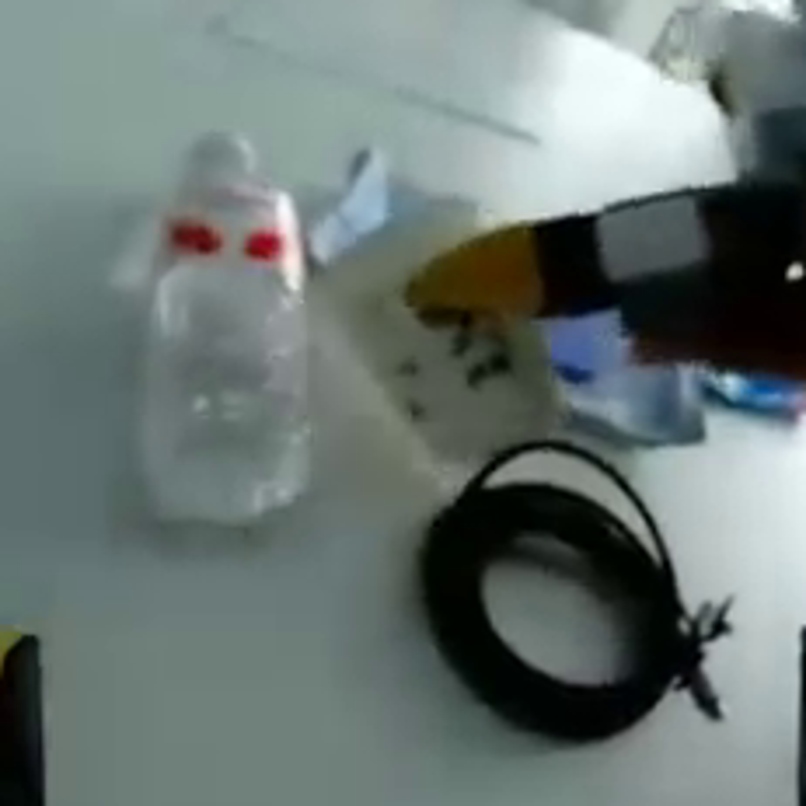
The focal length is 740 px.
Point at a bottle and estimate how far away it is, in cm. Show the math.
Position in the image: (221, 354)
Edge pixels: (144, 329), (308, 329)
Apparent size = 308 − 144 = 164 px
True size ≈ 5.4 cm
Distance = focal length × true size ÷ apparent size = 740 × 5.4 ÷ 164 = 24.4 cm
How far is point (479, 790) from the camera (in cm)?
18.7
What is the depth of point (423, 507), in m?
0.26
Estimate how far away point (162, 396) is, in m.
0.22
